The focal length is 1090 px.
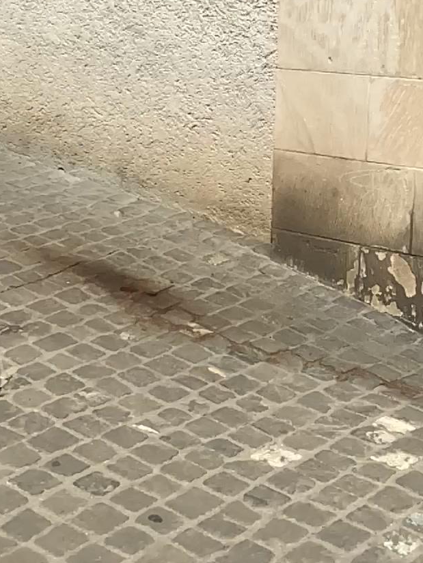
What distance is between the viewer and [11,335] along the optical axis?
339cm

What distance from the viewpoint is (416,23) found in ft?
11.7

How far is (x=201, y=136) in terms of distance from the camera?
4384 millimetres

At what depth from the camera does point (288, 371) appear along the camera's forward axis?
11.0 ft

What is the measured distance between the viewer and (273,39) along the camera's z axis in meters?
3.95

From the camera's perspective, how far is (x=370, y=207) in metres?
3.81

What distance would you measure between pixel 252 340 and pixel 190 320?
0.23m

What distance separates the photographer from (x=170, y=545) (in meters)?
2.43

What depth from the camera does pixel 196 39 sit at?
427 cm

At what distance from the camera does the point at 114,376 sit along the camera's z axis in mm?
3203

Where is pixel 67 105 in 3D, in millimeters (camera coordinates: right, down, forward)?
(-631, -776, 4784)

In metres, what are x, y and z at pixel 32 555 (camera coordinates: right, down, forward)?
(-0.38, 0.57, 2.38)

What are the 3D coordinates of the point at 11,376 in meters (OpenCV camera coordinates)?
(-0.56, 0.27, 3.14)
